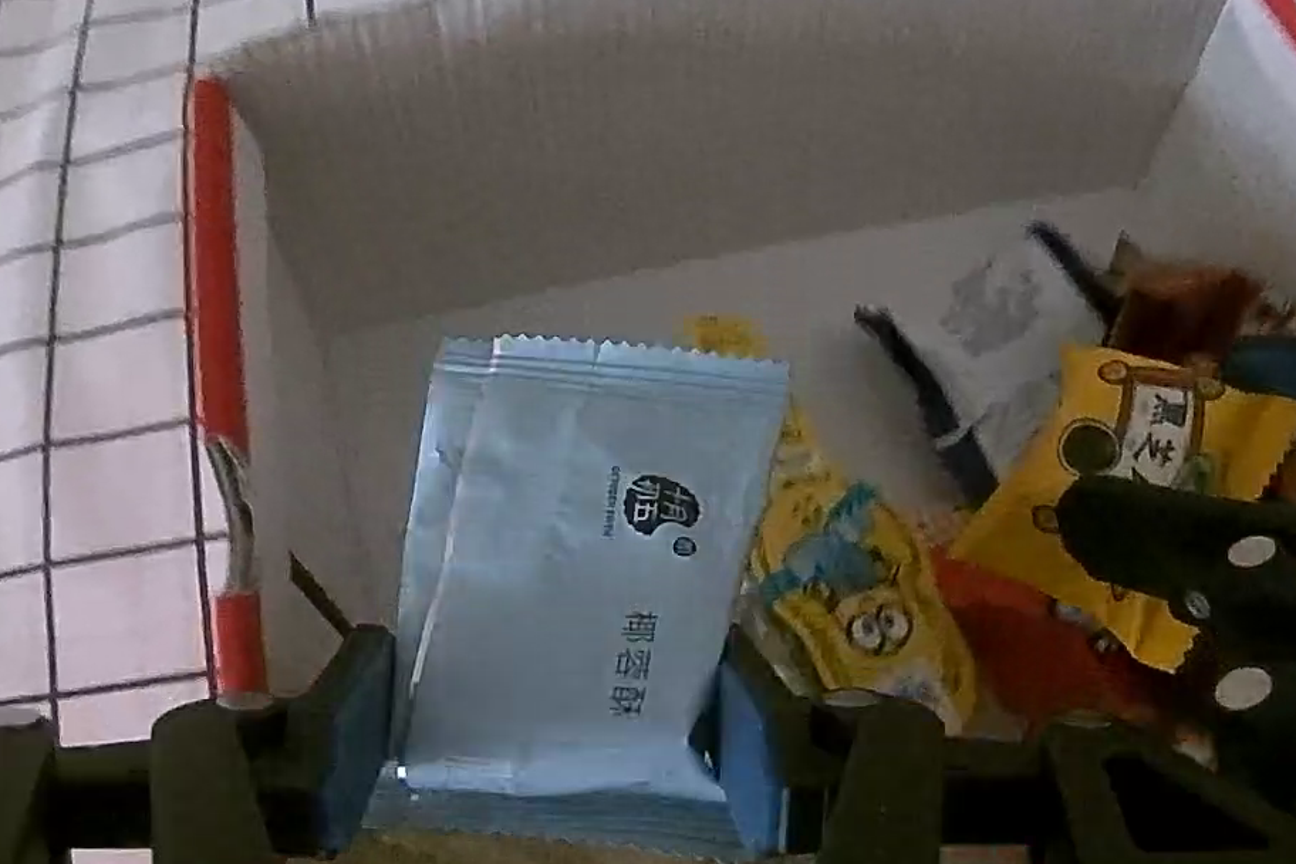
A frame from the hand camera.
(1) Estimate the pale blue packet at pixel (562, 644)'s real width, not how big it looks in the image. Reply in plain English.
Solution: Probably around 4.3 cm.
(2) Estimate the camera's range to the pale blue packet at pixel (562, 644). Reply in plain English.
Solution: That's 13.6 cm.
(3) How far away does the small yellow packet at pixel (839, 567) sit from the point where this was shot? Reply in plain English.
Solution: Its depth is about 23.3 cm.
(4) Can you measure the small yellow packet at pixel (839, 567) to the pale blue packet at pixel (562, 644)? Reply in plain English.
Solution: They're about 11.7 cm apart.
